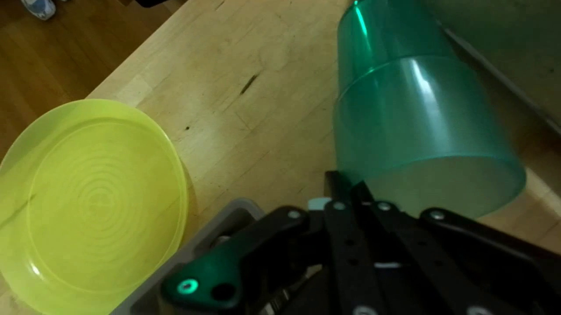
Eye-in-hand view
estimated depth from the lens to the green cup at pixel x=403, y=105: 13.9 centimeters.
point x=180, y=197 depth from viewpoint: 27.3 centimeters.
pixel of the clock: Clock not found.
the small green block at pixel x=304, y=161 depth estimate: No small green block in view.
